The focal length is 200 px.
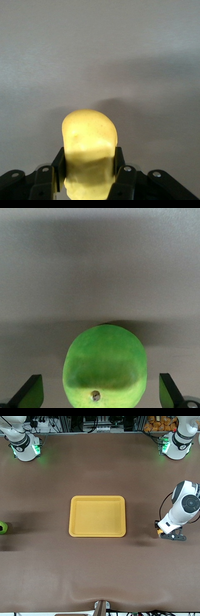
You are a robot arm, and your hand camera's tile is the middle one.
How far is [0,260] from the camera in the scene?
7.66 inches

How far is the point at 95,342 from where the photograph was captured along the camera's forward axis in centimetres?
17.2

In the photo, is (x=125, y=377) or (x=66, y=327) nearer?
(x=125, y=377)

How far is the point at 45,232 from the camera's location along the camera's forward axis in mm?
178

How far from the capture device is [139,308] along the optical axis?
19.6 cm

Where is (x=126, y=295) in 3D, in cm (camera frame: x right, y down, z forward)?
(2.6, -1.2, 19.2)

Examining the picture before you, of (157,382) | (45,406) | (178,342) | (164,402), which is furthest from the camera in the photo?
(45,406)

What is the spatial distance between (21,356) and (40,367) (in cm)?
2.6

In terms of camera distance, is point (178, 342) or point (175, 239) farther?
point (178, 342)

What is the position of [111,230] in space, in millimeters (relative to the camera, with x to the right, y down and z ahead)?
(10, -67, 170)

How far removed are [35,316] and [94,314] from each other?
64mm

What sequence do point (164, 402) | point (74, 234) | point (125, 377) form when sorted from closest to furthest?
1. point (164, 402)
2. point (125, 377)
3. point (74, 234)

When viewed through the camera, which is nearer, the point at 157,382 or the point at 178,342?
the point at 178,342

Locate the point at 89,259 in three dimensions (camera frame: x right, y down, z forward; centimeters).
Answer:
(-0.9, -4.5, 18.3)

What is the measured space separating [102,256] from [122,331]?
72 mm

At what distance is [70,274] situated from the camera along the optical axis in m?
0.19

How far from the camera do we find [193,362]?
0.21 meters

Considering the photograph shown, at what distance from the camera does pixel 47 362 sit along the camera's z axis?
0.24 metres

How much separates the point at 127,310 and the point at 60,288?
0.07m

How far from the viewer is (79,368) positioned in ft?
0.53

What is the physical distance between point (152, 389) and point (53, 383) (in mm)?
121

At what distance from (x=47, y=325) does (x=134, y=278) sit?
10.5 cm

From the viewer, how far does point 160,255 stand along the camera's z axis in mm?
173
